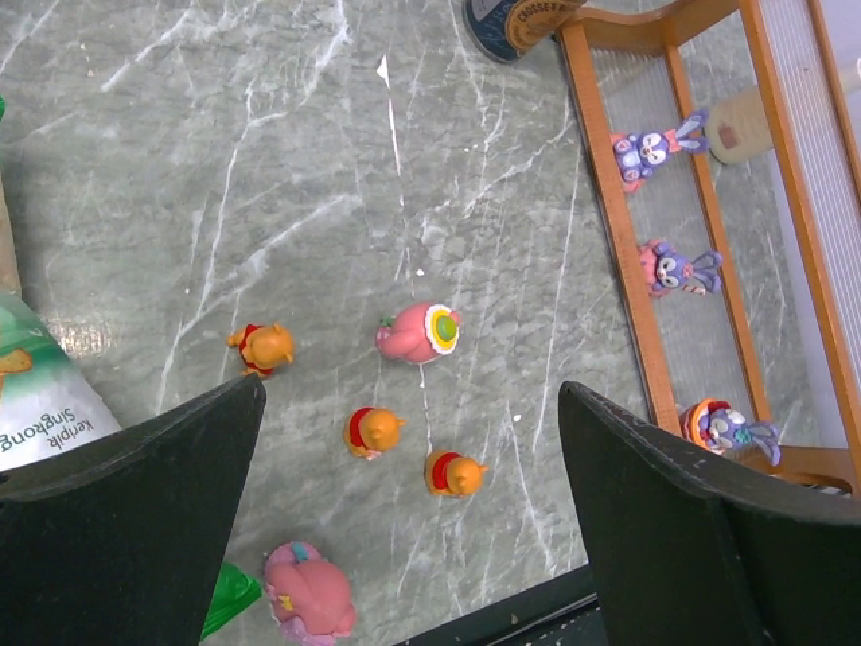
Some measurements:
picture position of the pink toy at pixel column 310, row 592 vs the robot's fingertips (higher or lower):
Lower.
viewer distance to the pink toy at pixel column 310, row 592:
28 cm.
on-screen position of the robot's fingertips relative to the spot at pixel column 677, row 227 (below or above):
Below.
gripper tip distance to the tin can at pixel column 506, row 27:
40 cm.
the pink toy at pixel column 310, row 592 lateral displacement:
Left: 6 cm.
